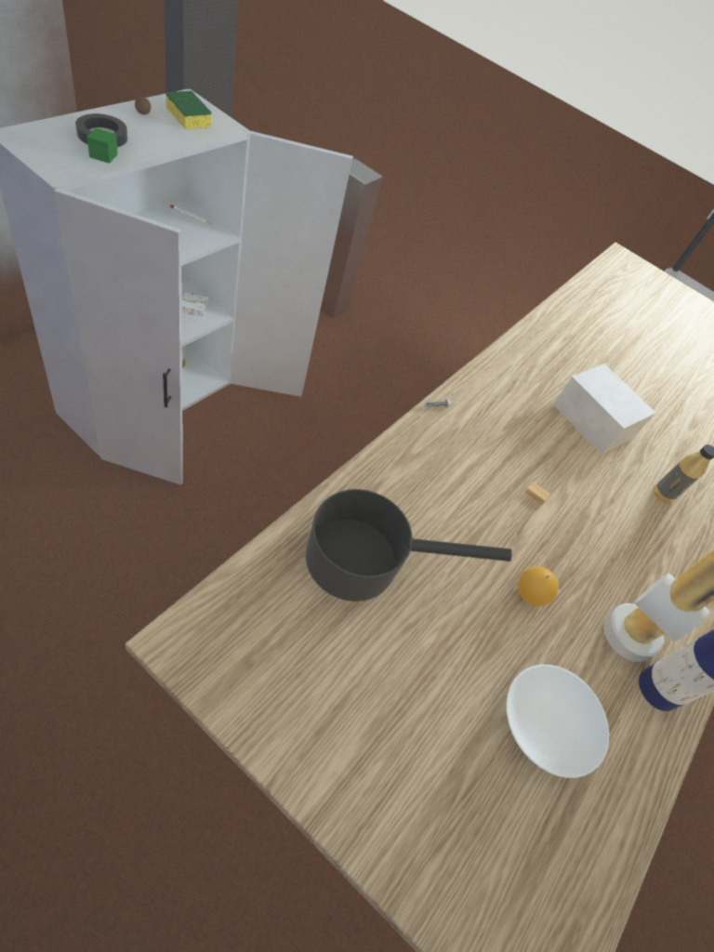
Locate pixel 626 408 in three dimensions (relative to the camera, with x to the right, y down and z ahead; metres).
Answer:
(0.595, -0.149, 1.370)

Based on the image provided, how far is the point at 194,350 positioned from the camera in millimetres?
2419

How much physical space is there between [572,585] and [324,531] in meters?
0.481

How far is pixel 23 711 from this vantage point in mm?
1581

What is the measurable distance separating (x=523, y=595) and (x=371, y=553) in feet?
0.921

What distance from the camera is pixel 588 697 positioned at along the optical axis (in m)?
1.008

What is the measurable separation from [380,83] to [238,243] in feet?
10.654

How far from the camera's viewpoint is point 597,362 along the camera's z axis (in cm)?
160.6

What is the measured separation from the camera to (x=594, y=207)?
3951mm

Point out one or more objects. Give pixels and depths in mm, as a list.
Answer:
- bowl [558, 720]: 1005 mm
- bottle [683, 474]: 1289 mm

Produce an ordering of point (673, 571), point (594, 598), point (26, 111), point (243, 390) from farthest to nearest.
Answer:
point (243, 390)
point (26, 111)
point (673, 571)
point (594, 598)

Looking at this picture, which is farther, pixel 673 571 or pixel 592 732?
pixel 673 571

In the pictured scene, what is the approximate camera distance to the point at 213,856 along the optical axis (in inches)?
58.59

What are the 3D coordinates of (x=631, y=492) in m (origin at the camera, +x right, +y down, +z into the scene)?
(0.600, 0.036, 1.354)

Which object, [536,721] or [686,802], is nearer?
[536,721]

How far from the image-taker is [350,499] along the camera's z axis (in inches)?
43.07

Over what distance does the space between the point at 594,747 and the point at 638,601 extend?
0.801 feet

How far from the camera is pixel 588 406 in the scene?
4.551 ft
